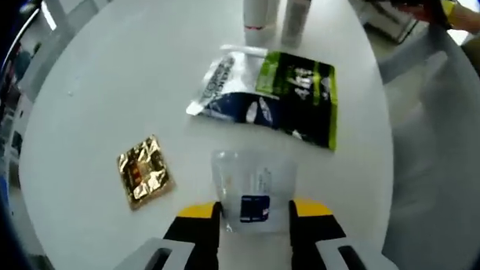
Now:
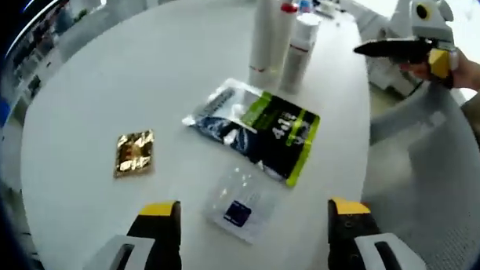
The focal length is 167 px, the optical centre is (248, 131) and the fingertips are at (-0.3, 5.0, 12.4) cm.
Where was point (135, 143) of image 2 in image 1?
[139, 159]
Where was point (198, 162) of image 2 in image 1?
[224, 155]
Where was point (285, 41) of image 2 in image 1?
out of view
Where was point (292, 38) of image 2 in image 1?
out of view
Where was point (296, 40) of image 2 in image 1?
out of view
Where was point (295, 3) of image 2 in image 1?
out of view
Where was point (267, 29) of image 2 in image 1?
out of view
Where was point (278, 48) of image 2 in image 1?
[272, 1]
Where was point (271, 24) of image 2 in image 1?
out of view
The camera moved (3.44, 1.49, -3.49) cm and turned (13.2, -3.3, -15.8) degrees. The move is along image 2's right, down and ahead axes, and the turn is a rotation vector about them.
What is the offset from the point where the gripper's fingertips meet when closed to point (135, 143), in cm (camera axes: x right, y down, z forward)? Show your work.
Same point in image 1: (139, 159)
Lens distortion: too large to triangulate
Estimated depth ≈ 18.5 cm
Right of the camera ≈ -15.2 cm
Down from the camera ≈ 1.7 cm
Offset = (right, down, depth) − fingertips = (-15.2, 1.7, 18.5) − (-0.3, 5.0, 12.4) = (-14.9, -3.3, 6.1) cm
Between the fingers? no
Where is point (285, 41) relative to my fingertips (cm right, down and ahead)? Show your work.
Same point in image 1: out of view, so can't triangulate
Estimated depth ≈ 23.0 cm
Right of the camera ≈ 5.8 cm
Down from the camera ≈ -13.9 cm
Offset = (right, down, depth) − fingertips = (5.8, -13.9, 23.0) − (-0.3, 5.0, 12.4) = (6.1, -18.9, 10.6) cm
Between the fingers? no
